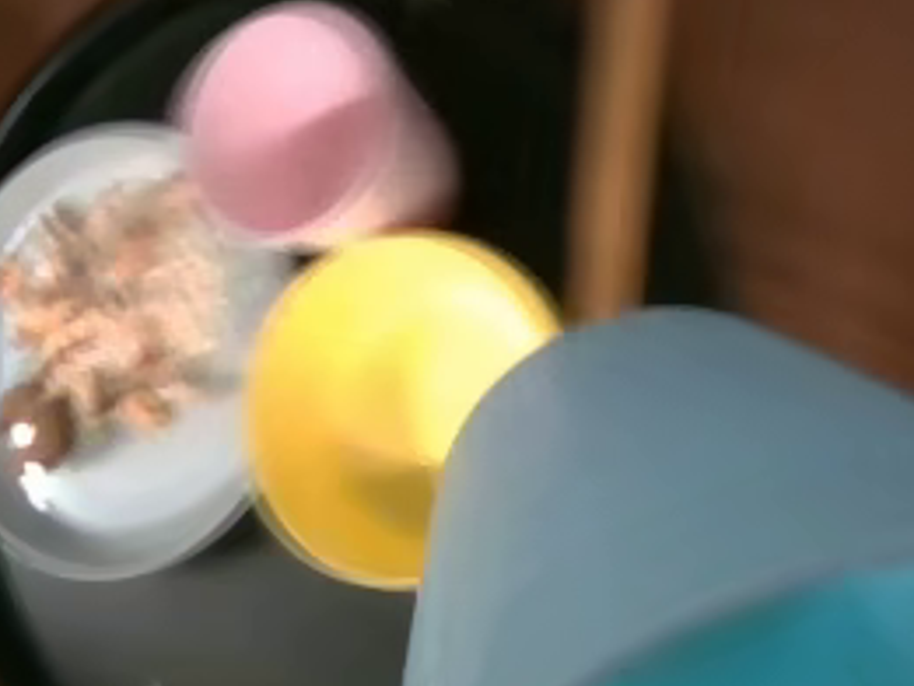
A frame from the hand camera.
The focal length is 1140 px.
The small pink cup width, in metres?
approximately 0.08m
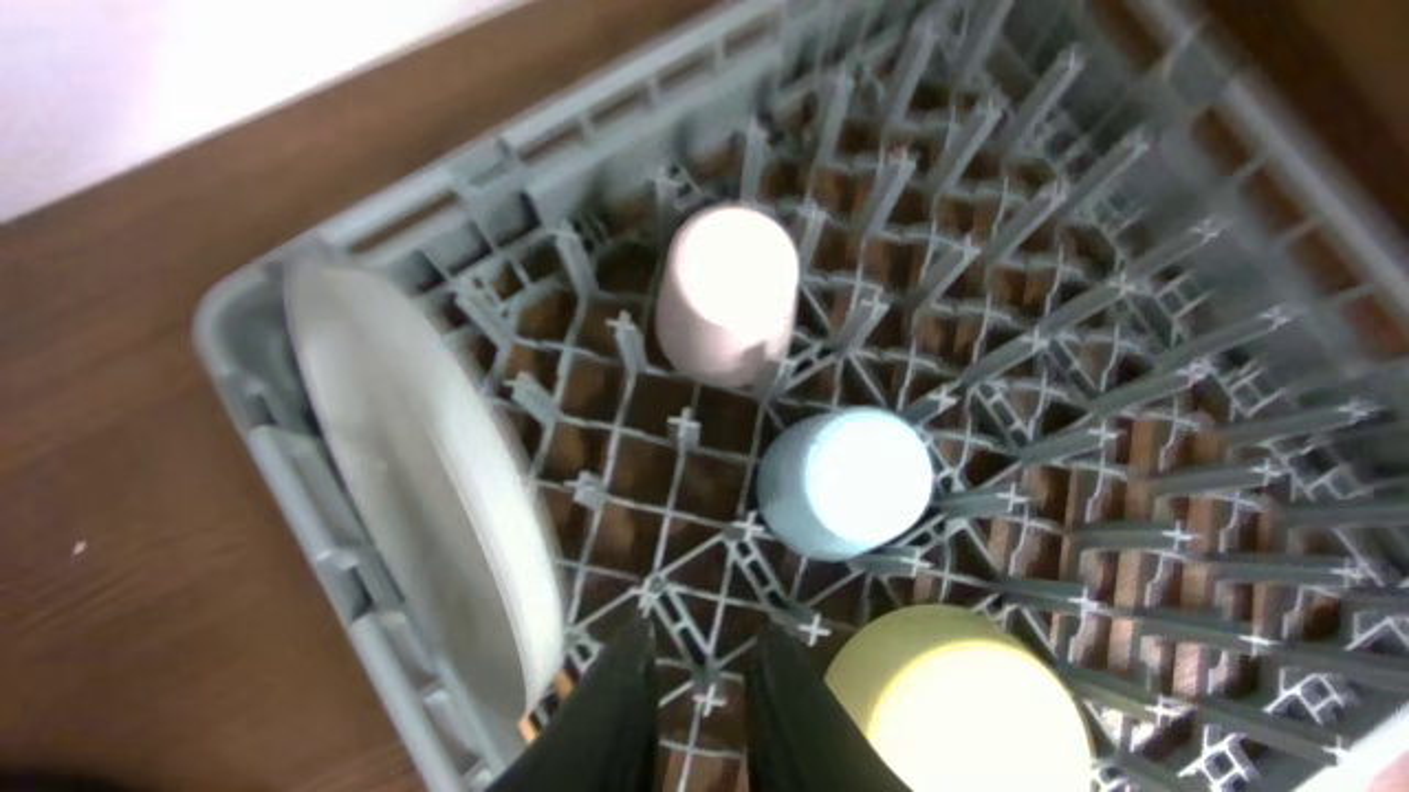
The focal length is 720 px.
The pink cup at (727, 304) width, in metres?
approximately 0.06m
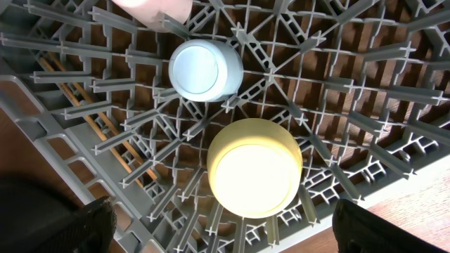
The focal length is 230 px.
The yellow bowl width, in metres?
approximately 0.10m
